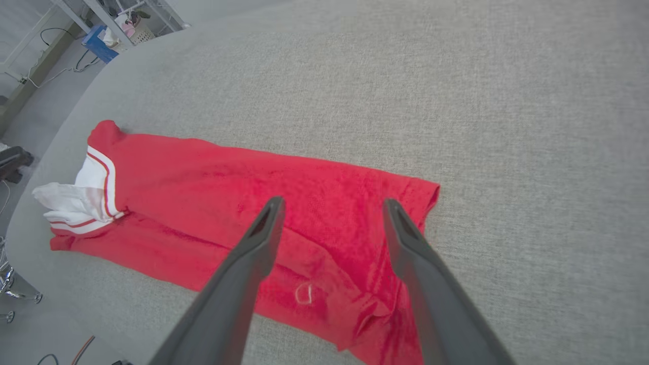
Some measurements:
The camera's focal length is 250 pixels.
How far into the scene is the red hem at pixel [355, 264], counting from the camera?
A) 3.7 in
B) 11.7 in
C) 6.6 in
C
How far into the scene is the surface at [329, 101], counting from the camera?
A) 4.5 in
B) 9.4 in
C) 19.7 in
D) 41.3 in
B
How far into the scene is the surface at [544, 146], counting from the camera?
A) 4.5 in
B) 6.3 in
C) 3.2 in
B
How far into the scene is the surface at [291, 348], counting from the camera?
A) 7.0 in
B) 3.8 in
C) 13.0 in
A
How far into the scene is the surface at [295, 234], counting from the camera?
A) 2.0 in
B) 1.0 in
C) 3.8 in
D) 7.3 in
D
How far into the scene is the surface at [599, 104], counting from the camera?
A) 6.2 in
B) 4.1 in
A
